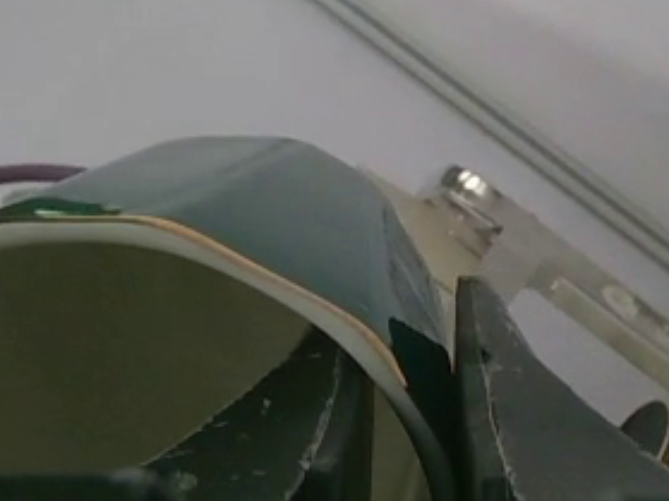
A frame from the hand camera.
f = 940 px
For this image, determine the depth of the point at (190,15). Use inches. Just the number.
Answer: 39.7
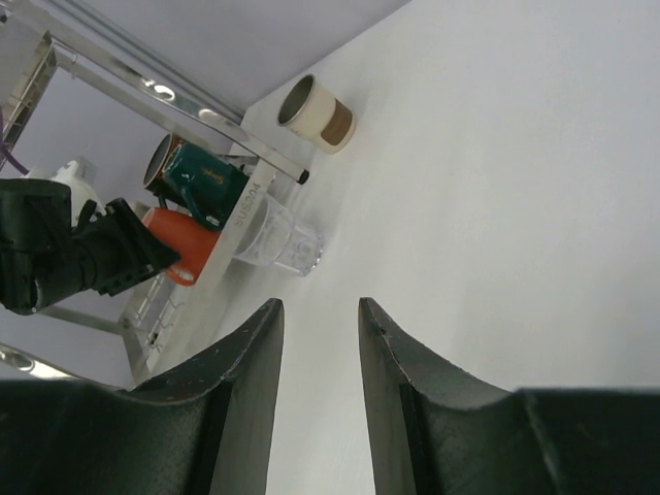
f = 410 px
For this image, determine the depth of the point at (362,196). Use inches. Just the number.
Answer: 18.6
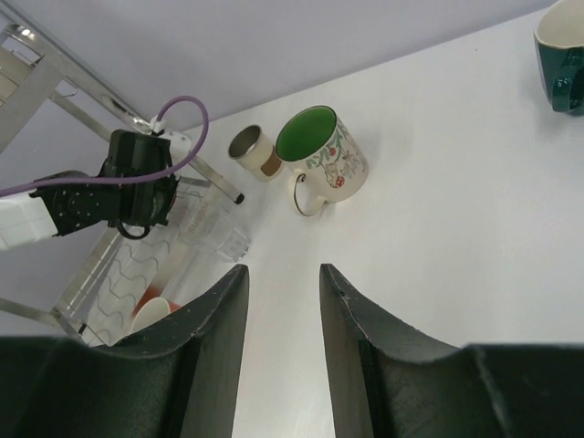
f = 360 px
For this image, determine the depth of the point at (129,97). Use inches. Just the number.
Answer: 37.1
